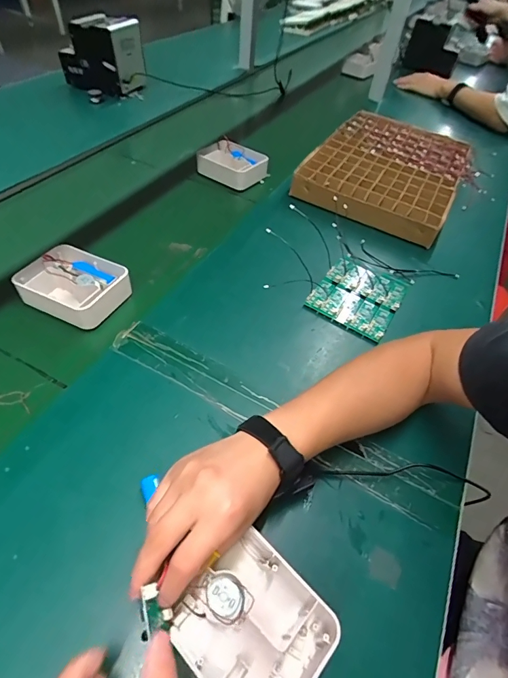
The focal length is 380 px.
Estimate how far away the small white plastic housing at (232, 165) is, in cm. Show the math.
Endpoints: (197, 152), (264, 178)
Real span ≈ 15.2 cm
Span in the image = √((264 - 197)² + (178 - 152)²) = 72 px
Distance = focal length × real span / span in the image = 380 × 15.2 / 72 = 80.2 cm
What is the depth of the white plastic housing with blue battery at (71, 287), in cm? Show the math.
Endpoints: (27, 265), (119, 307)
Real span ≈ 14.2 cm
Span in the image = √((119 - 27)² + (307 - 265)²) = 101 px
Distance = focal length × real span / span in the image = 380 × 14.2 / 101 = 53.4 cm
